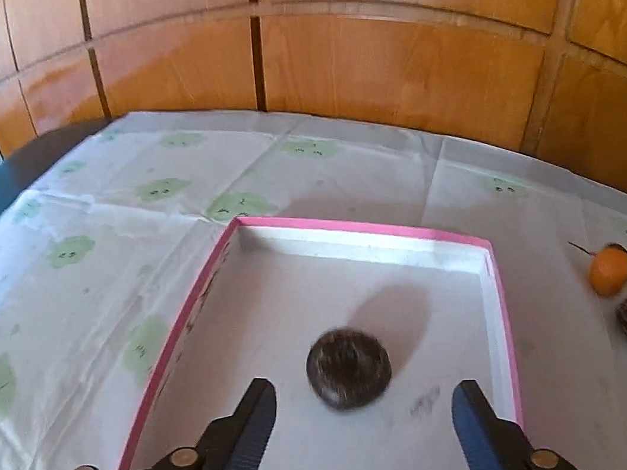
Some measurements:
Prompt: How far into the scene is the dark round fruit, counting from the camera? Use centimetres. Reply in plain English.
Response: The dark round fruit has a depth from the camera of 17.9 cm.

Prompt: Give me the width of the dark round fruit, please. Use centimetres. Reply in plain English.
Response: To fit around the dark round fruit, the fingers should spread 4.4 cm.

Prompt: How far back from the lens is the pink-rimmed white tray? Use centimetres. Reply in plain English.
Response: Looking through the camera, the pink-rimmed white tray is about 20.1 cm away.

